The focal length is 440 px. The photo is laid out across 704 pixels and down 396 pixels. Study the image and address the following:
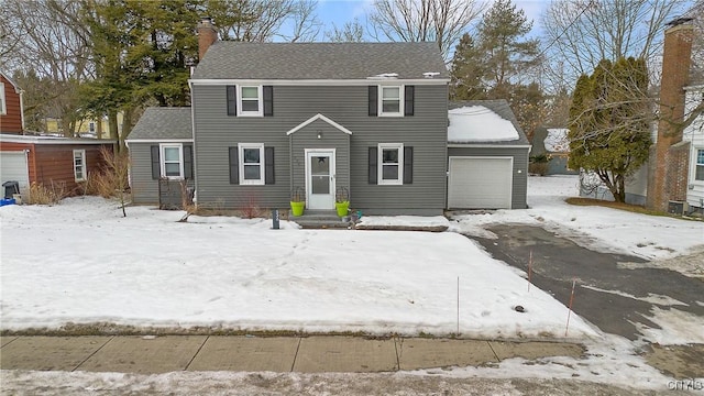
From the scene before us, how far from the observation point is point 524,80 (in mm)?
35844

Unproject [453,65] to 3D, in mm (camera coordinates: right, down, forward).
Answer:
(8103, -10555, 34875)

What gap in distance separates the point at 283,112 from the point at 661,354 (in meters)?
13.8

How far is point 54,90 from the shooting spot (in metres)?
30.0

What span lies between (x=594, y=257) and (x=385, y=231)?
5.56 meters

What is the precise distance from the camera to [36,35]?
28266 millimetres

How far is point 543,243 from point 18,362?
11.6 m

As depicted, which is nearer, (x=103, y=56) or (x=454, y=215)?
(x=454, y=215)

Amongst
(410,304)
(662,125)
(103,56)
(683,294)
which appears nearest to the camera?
(410,304)

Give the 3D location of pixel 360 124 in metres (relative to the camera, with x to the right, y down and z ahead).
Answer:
(0.31, -2.75, 16.47)

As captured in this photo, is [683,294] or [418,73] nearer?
[683,294]

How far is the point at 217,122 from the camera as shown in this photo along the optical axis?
16484mm

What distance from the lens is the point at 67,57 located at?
28281 millimetres

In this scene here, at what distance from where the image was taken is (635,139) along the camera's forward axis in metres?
17.7

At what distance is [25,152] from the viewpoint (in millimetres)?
18344

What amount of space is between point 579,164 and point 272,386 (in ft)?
60.2

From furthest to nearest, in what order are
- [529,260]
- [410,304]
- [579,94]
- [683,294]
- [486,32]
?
[486,32]
[579,94]
[529,260]
[683,294]
[410,304]

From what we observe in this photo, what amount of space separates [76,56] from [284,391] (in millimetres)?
30943

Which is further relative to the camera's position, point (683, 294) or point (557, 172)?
point (557, 172)

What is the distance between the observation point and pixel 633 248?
449 inches

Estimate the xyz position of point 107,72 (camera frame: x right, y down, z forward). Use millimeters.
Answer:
(-14024, -7217, 25094)

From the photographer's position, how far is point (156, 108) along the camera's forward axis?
20.2 meters

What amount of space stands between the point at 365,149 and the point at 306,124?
242 cm
